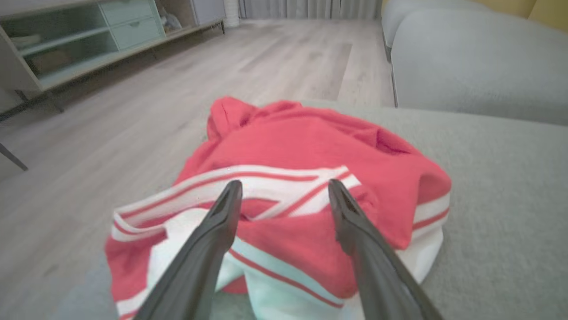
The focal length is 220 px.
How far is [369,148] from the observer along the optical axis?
0.482 feet

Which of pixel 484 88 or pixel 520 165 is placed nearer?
pixel 520 165

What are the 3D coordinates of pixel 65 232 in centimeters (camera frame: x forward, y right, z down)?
(62.0, -65.5, 18.8)

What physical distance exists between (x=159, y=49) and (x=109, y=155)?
1.767 meters

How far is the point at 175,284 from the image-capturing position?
0.056 metres

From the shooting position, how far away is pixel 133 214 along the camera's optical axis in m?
0.142

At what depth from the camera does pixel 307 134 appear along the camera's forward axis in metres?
0.162

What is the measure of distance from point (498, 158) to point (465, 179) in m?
0.057

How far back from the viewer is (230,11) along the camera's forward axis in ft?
8.541

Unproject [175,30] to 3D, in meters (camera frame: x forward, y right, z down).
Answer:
(1.991, -1.020, -1.313)

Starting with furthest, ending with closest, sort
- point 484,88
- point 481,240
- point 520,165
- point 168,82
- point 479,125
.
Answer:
point 168,82 → point 484,88 → point 479,125 → point 520,165 → point 481,240

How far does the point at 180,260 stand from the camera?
6.3 centimetres

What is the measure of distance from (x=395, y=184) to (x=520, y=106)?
0.492 m

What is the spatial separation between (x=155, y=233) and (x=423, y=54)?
33.77 inches

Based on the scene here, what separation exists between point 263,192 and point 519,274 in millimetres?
159

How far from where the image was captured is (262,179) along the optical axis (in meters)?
0.128

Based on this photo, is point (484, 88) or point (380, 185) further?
point (484, 88)

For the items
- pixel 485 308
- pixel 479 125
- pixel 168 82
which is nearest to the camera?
pixel 485 308

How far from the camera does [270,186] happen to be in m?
0.124

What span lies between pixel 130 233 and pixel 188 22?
258.2 centimetres

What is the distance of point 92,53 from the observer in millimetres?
1478

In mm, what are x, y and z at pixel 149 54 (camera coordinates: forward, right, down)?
(1996, -1270, -1082)

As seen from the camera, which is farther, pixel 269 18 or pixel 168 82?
pixel 269 18
